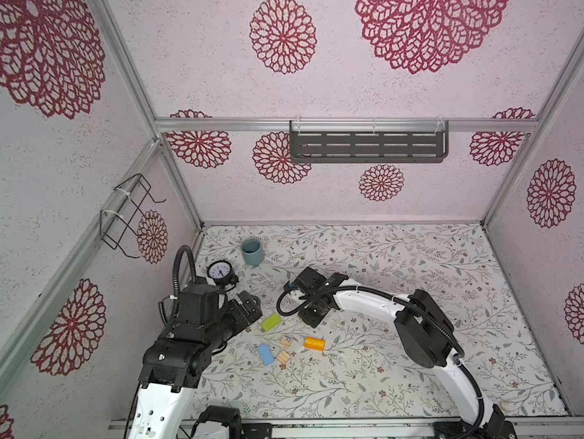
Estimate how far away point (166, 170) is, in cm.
104.5
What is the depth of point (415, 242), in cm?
118.1
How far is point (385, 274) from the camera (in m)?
1.082
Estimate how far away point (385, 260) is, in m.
1.129
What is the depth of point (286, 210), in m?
1.240
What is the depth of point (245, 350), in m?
0.907
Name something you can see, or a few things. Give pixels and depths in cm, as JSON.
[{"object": "teal ceramic cup", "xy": [253, 252], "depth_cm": 105.6}, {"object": "natural grooved wood cube", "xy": [283, 356], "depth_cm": 87.9}, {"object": "orange cylinder block", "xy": [318, 344], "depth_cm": 90.4}]
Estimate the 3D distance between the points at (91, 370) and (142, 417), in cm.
43.6
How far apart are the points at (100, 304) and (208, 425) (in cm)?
40.7
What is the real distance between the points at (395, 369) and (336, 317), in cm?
23.2
